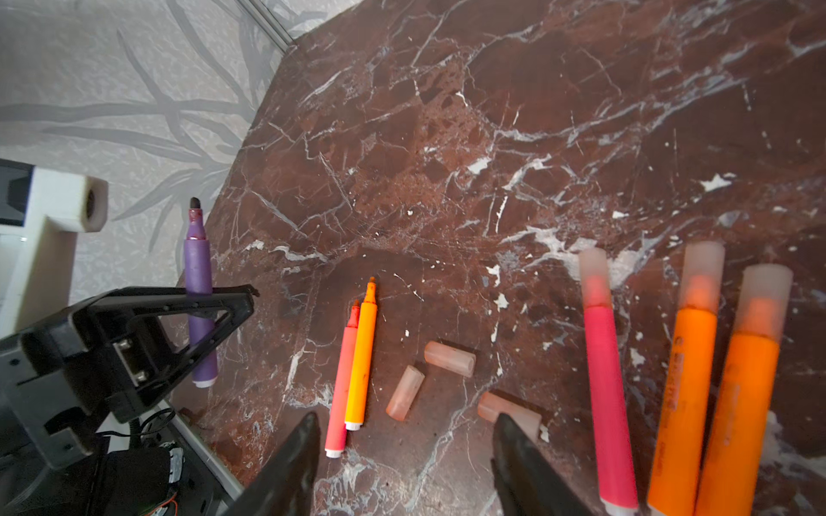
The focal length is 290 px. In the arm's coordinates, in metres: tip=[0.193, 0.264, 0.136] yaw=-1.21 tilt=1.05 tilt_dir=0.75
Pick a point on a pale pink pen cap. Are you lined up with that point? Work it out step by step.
Pale pink pen cap: at (704, 253)
Going straight down, the gripper lands at: (505, 420)
Offset right in the picture: about 0.122 m
Offset up in the picture: about 0.076 m
Picture right, in the arm's axes = (cos(yaw), sin(yaw)) = (cos(-1.21), sin(-1.21)) = (0.353, -0.936)
Picture up, in the arm's axes = (-sin(yaw), cos(yaw)) = (0.936, 0.353)
Move = offset right * picture right + offset up * picture up = 0.122 * (0.353, -0.936) + 0.076 * (0.936, 0.353) = (0.114, -0.087) m
New position = tip + move = (0.193, 0.264) + (0.114, -0.087) = (0.307, 0.177) m
Distance to move = sqrt(0.114^2 + (-0.087)^2) = 0.143 m
Lined up (within 0.02 m)? 0.143 >= 0.02, so no
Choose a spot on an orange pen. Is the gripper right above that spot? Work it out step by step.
Orange pen: at (675, 470)
Going straight down, the gripper lands at: (505, 420)
Offset right in the picture: about 0.078 m
Offset up in the picture: about -0.019 m
Picture right, in the arm's axes = (cos(yaw), sin(yaw)) = (cos(-1.21), sin(-1.21)) = (0.353, -0.936)
Picture up, in the arm's axes = (-sin(yaw), cos(yaw)) = (0.936, 0.353)
Move = offset right * picture right + offset up * picture up = 0.078 * (0.353, -0.936) + (-0.019) * (0.936, 0.353) = (0.010, -0.080) m
New position = tip + move = (0.193, 0.264) + (0.010, -0.080) = (0.203, 0.184) m
Distance to move = sqrt(0.010^2 + (-0.080)^2) = 0.081 m
Lined up (within 0.02 m)? 0.081 >= 0.02, so no
